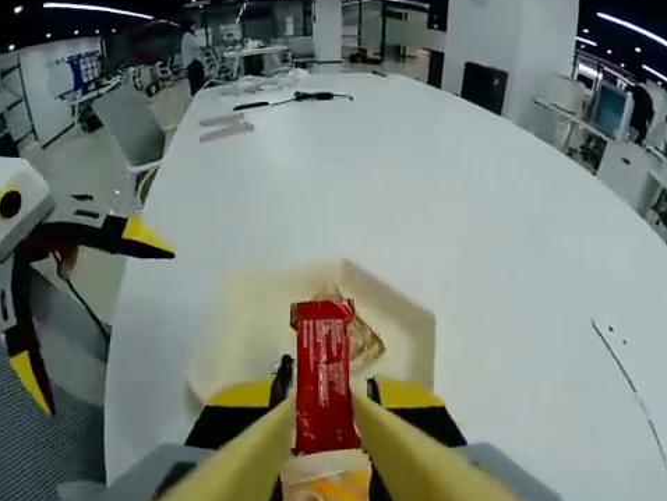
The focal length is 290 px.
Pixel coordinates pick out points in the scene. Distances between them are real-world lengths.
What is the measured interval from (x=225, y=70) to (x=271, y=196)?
561.0cm

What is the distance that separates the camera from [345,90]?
1066 mm

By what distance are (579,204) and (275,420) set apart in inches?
28.56

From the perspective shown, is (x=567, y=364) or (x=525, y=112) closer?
(x=567, y=364)

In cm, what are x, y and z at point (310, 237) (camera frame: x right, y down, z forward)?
(-3.0, -1.6, 38.0)

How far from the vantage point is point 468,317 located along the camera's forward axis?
28.9 cm

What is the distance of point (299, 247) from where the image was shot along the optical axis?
366 mm

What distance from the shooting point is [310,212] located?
421mm

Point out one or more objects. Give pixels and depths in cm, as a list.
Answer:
- cream tray (406, 328): 26.7 cm
- white desk (473, 233): 39.4 cm
- red snack bar (323, 395): 12.0 cm

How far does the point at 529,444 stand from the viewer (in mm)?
179

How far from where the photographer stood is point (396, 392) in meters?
0.093

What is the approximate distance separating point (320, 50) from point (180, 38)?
3080 millimetres

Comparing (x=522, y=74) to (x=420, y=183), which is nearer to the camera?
(x=420, y=183)

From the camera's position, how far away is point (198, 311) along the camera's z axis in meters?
0.288

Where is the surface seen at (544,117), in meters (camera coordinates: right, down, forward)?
(2.063, -1.288, 2.103)

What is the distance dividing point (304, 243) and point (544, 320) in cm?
31.8

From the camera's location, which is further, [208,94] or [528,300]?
[208,94]

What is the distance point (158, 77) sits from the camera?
4712mm
